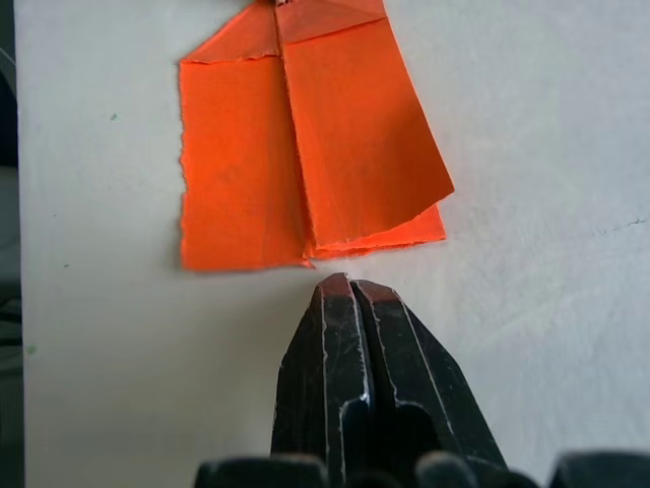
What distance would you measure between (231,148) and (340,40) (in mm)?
52

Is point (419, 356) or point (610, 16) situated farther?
point (610, 16)

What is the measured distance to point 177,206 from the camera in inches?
4.70

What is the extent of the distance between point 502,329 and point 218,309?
0.074 m

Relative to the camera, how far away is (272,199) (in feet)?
0.379

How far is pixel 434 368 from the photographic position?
63mm

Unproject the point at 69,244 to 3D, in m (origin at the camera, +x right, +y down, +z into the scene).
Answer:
(-0.077, 0.001, 0.118)

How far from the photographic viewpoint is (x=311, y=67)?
0.128 meters

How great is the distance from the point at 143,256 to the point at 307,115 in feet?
0.210

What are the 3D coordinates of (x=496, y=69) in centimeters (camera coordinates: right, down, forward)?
(5.5, -5.5, 12.6)

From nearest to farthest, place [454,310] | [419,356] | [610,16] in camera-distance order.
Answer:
[419,356] < [454,310] < [610,16]

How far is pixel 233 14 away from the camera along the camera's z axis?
143mm

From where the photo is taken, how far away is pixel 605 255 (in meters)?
0.104

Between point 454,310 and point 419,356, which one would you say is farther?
point 454,310

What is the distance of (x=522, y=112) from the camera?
121 millimetres

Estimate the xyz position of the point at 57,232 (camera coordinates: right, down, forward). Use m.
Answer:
(-0.082, -0.003, 0.120)

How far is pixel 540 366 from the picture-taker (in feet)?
0.316

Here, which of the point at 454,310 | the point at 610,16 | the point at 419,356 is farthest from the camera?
the point at 610,16

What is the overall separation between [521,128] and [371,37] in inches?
2.24

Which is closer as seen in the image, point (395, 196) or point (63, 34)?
point (395, 196)

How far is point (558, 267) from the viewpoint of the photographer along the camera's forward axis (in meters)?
0.104

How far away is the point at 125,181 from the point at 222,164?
0.032 metres

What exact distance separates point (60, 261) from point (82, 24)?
9.4 centimetres
